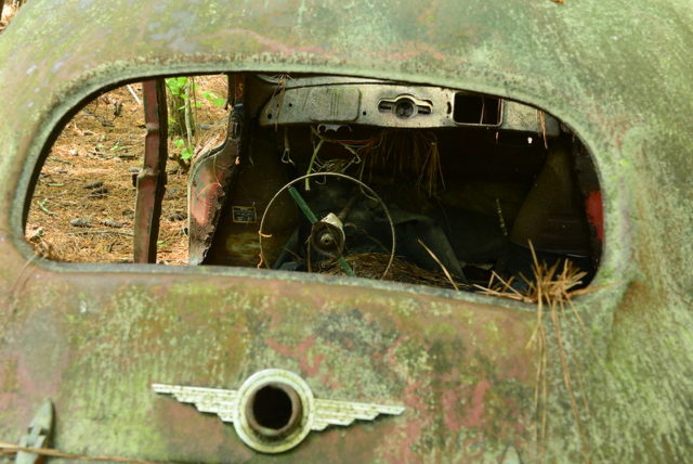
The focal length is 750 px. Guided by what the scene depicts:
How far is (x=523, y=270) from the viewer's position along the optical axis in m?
3.41

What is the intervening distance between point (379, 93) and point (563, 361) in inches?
65.5

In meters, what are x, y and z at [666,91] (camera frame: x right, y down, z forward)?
(0.82, -0.36, 1.94)

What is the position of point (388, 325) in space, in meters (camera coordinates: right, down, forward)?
(0.09, 0.20, 1.64)

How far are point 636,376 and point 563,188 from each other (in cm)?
161

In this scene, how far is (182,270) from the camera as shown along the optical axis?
5.65 feet

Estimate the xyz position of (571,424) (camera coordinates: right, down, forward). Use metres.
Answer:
(0.46, 0.40, 1.56)

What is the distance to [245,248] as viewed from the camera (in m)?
3.60

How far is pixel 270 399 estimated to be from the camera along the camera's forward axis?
5.33 feet

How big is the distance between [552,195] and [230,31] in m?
1.74

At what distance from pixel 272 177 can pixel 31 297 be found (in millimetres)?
1882

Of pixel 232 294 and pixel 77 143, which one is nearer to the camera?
pixel 232 294

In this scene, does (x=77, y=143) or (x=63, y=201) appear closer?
(x=63, y=201)

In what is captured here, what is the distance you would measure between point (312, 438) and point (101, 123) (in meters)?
6.94

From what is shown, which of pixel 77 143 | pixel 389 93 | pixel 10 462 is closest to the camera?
pixel 10 462

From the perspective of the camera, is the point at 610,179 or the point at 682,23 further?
the point at 682,23

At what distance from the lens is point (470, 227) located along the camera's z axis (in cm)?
351

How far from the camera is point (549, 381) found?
5.24ft

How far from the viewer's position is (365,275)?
3.23 meters

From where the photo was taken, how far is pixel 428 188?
3.42 metres

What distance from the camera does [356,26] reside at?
1.93m

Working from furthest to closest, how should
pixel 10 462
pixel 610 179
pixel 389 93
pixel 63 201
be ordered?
pixel 63 201
pixel 389 93
pixel 610 179
pixel 10 462

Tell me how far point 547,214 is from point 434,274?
1.83 feet
